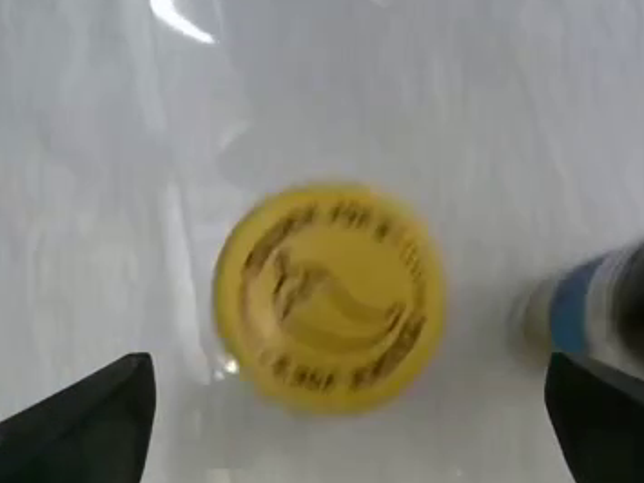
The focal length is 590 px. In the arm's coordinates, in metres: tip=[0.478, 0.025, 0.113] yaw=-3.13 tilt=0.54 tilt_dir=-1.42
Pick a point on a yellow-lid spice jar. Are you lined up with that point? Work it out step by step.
Yellow-lid spice jar: at (329, 296)
Where the gripper would land: (364, 385)
Gap right in the image ~ -0.007 m
Gap up in the image ~ 0.017 m
Image right, in the arm's axes = (cos(yaw), sin(yaw)) = (cos(-3.13), sin(-3.13)) = (-1.000, -0.012)
Image up, in the arm's axes = (-sin(yaw), cos(yaw)) = (0.012, -1.000)
Move = gap right * image right + gap up * image up = -0.007 * (-1.000, -0.012) + 0.017 * (0.012, -1.000) = (0.007, -0.017) m
Target = tip + move = (0.478, 0.025) + (0.007, -0.017) = (0.485, 0.008) m
Distance to move = sqrt(0.007**2 + (-0.017)**2) = 0.018 m
Lined up (within 0.02 m)? 0.018 < 0.02, so yes
